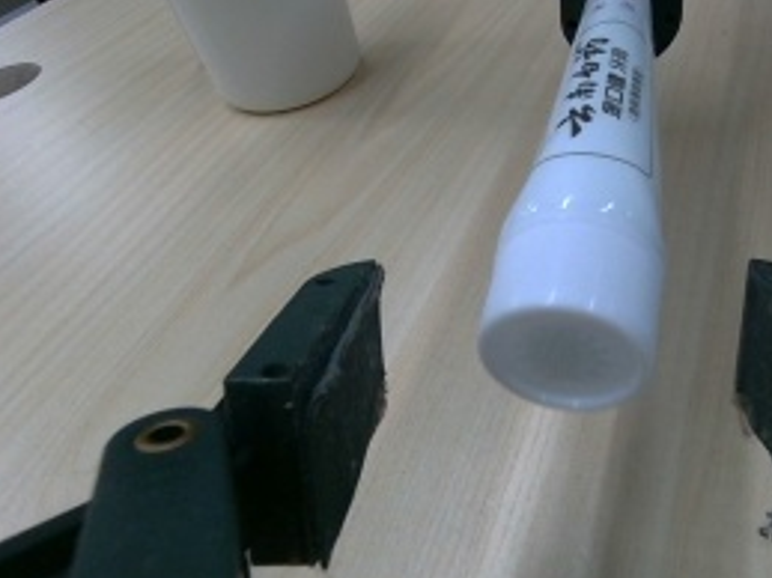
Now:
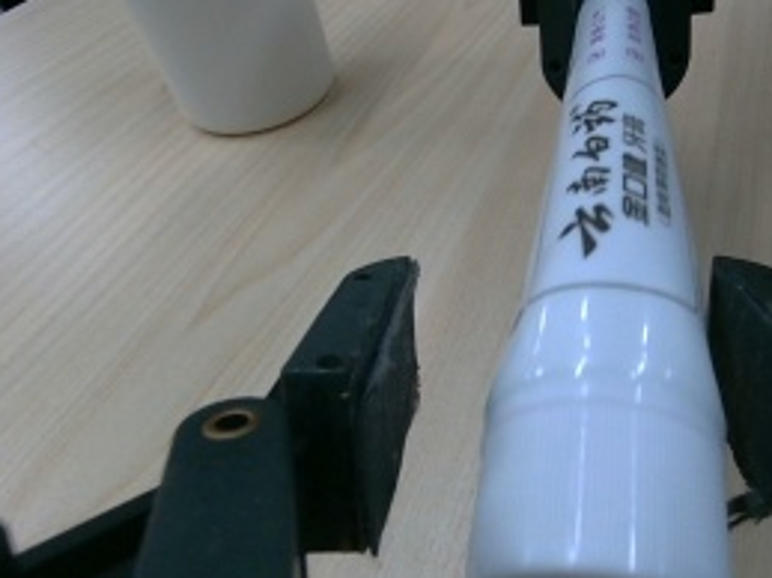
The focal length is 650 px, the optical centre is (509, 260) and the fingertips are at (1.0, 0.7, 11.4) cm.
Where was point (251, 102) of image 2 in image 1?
[283, 82]
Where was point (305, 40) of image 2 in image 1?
[334, 22]
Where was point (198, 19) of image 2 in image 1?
[235, 2]
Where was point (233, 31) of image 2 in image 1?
[268, 13]
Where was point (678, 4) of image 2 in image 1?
out of view
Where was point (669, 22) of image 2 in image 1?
out of view
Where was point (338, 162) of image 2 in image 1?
[365, 137]
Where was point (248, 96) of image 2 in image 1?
[280, 76]
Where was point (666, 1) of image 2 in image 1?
out of view
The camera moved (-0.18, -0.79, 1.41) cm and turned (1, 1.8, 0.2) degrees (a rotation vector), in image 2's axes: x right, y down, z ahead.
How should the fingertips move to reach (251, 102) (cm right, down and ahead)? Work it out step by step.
Match in image 1: (283, 82)
Lens distortion: small
Corrected for the turn = (283, 82) rotated by (-1, -1.8, -0.2) degrees = (260, 93)
Parallax in x = 260 - 251 = 9 px, too small to triangulate
Estimated depth ~ 26.6 cm
Right of the camera = (x - centre x) * depth / focal length = (251 - 509) * 26.6 / 650 = -10.6 cm
Down from the camera = (y - centre y) * depth / focal length = (102 - 260) * 26.6 / 650 = -6.5 cm
From the fingertips = (right, down, depth) - fingertips = (-10.6, -6.5, 26.6) - (1.0, 0.7, 11.4) = (-11.6, -7.2, 15.2) cm
If I closed now, would that point be between the fingertips? no
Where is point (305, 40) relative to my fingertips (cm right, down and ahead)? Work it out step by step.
Match in image 1: (334, 22)
Lens distortion: small
Corrected for the turn = (334, 22) rotated by (-1, -1.8, -0.2) degrees = (312, 33)
Parallax in x = 312 - 305 = 7 px, too small to triangulate
Estimated depth ~ 26.8 cm
Right of the camera = (x - centre x) * depth / focal length = (305 - 509) * 26.8 / 650 = -8.4 cm
Down from the camera = (y - centre y) * depth / focal length = (40 - 260) * 26.8 / 650 = -9.1 cm
From the fingertips = (right, down, depth) - fingertips = (-8.4, -9.1, 26.8) - (1.0, 0.7, 11.4) = (-9.4, -9.8, 15.4) cm
If I closed now, would that point be between the fingertips? no
